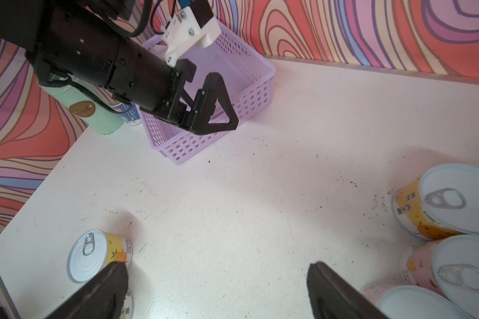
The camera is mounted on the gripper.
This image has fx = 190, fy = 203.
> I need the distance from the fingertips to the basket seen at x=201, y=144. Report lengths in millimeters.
roughly 308 millimetres
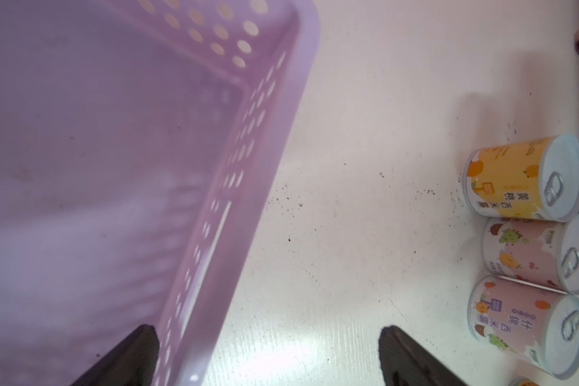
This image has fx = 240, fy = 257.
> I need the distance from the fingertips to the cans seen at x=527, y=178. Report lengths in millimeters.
roughly 272 millimetres
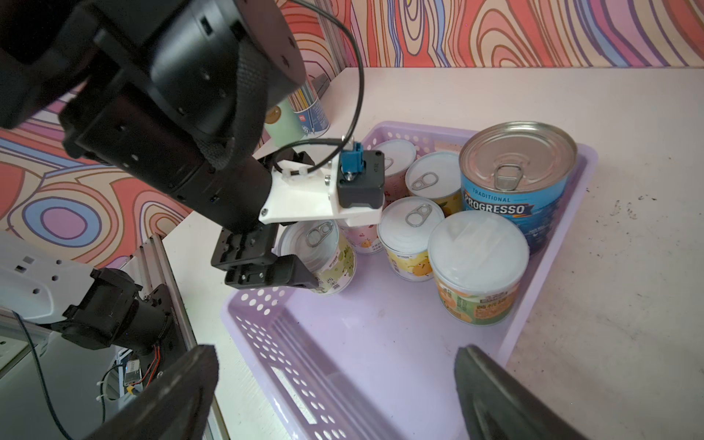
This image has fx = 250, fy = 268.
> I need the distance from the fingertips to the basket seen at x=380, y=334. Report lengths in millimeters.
roughly 210 millimetres
